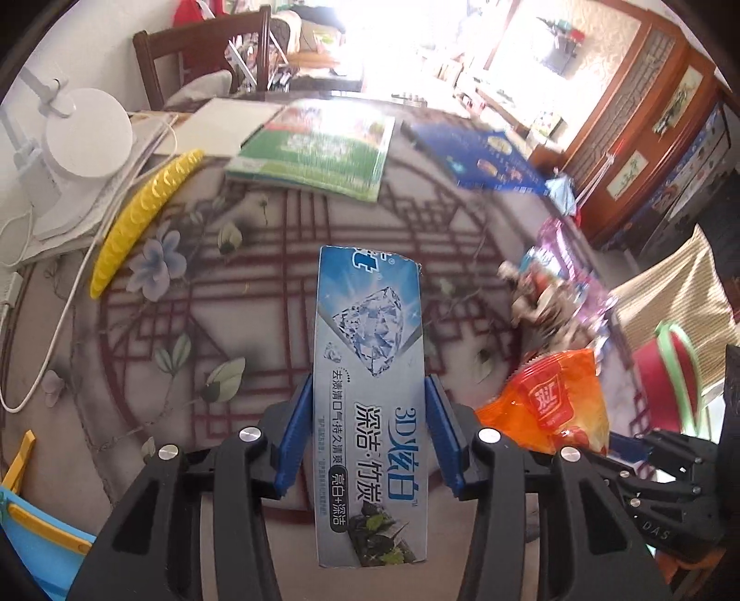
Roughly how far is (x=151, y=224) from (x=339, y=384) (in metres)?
0.28

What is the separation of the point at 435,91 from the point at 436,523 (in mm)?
4096

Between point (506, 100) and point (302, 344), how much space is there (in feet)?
11.39

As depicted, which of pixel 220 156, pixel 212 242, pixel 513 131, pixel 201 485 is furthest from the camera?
pixel 513 131

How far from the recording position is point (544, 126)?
1.98 metres

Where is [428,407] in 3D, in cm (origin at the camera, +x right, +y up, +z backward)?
(2.3, -3.8, -10.6)

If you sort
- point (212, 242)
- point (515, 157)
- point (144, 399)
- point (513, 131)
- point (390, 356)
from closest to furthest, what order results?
1. point (390, 356)
2. point (144, 399)
3. point (212, 242)
4. point (515, 157)
5. point (513, 131)

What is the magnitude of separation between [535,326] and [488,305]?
56mm

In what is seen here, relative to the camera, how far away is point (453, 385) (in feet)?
0.72

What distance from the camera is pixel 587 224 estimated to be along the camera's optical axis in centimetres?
181.2

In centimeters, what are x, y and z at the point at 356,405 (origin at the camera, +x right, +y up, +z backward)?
(-0.6, -3.6, -10.7)

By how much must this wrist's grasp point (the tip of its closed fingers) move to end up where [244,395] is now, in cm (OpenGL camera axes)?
(-8.9, -2.5, -5.3)

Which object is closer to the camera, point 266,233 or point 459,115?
point 266,233

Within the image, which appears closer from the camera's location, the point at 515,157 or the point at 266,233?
the point at 266,233

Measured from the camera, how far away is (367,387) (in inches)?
4.35

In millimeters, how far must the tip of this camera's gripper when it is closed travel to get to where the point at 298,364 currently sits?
90

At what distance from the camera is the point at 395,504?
95mm

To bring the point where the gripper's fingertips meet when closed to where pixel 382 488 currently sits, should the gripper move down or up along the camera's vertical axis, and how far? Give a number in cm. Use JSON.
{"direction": "down", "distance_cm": 3.4}

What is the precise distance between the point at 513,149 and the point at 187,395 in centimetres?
66.5

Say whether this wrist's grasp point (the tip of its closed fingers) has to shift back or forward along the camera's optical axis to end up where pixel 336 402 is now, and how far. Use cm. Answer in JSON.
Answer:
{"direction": "back", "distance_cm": 2.4}

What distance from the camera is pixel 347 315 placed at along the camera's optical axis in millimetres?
120

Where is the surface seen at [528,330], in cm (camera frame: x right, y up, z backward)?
(16.6, -1.9, -26.6)

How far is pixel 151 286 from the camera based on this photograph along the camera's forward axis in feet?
0.66

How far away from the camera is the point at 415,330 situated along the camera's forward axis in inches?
4.85

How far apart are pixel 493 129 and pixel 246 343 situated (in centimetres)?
67.5

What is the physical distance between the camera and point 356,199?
11.71 inches

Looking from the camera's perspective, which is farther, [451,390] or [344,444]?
[451,390]
